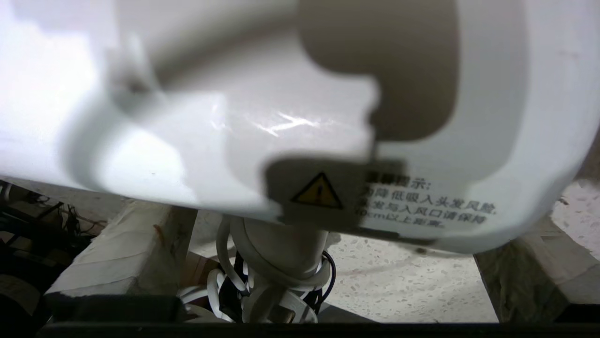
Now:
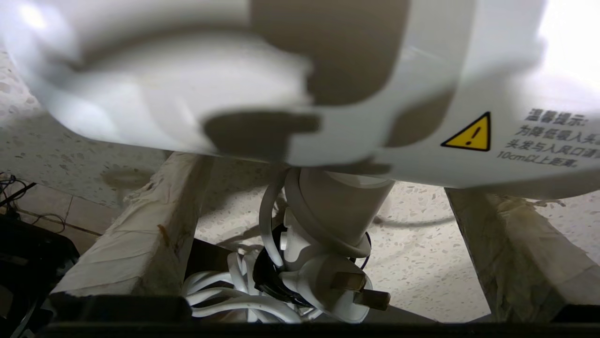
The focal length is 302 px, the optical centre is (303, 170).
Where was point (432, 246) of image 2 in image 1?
[428, 266]
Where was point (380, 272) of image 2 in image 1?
[376, 291]
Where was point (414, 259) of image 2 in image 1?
[410, 279]
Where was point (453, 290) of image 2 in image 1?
[464, 316]
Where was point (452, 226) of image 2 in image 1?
hidden
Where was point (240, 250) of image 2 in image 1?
hidden
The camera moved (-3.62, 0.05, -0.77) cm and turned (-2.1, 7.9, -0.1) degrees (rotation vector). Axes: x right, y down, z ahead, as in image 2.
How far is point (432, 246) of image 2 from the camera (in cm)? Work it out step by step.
Match in image 1: (428, 266)
Lens distortion: small
Corrected for the turn = (428, 266) rotated by (2.1, -7.9, 0.1) degrees = (380, 250)
Shift in x = 380 - 432 = -52 px
Pixels from centre = 380 - 303 = 77 px
Depth = (focal length * move right - pixels from centre * move ahead) / shift = (302 * (-3.62) - 77 * (-0.77)) / (-52) = (-1093.24 - (-59.29)) / (-52) = -1033.95 / (-52) = 19.9 cm
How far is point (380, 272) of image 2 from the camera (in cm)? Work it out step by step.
Match in image 1: (376, 291)
Lens distortion: small
Corrected for the turn = (376, 291) rotated by (2.1, -7.9, 0.1) degrees = (332, 276)
Shift in x = 332 - 380 = -48 px
Pixels from centre = 332 - 303 = 29 px
Depth = (focal length * move right - pixels from centre * move ahead) / shift = (302 * (-3.62) - 29 * (-0.77)) / (-48) = (-1093.24 - (-22.33)) / (-48) = -1070.91 / (-48) = 22.3 cm
